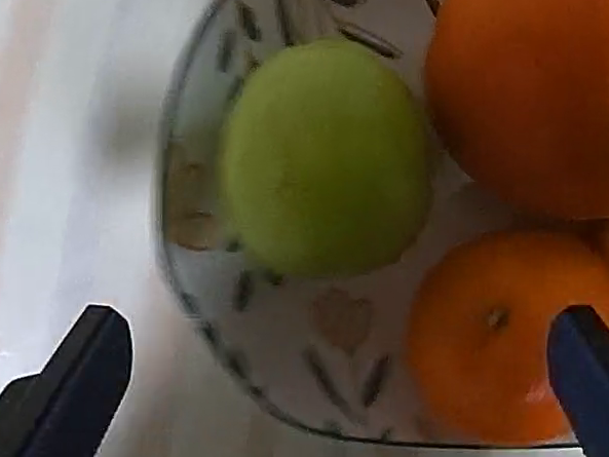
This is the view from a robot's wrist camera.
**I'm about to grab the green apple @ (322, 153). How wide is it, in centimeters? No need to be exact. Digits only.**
5

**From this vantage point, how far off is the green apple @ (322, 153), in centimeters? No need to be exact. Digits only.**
14

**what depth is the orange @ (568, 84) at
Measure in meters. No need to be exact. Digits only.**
0.14

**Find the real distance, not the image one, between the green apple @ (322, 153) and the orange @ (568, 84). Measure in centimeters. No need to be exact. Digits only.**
6

